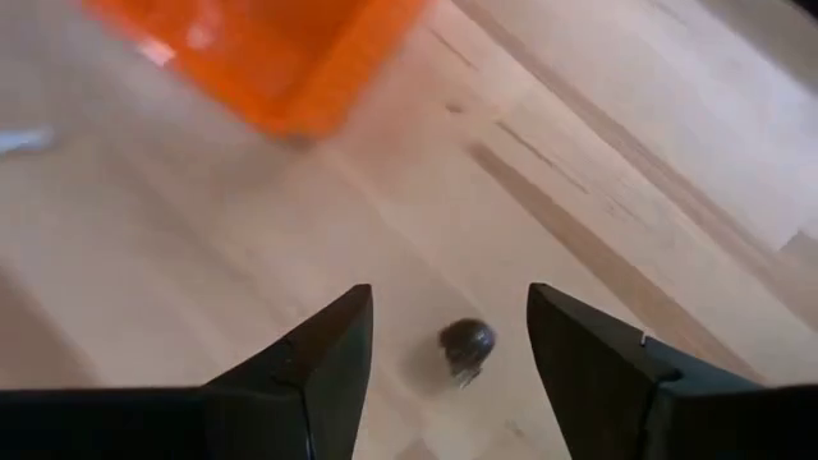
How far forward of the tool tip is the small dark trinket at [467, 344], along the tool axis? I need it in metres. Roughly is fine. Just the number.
0.04
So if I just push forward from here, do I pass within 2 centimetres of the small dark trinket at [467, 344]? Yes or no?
No.
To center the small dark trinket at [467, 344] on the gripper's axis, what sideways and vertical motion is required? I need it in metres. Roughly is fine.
0.01 to the right, 0.04 down
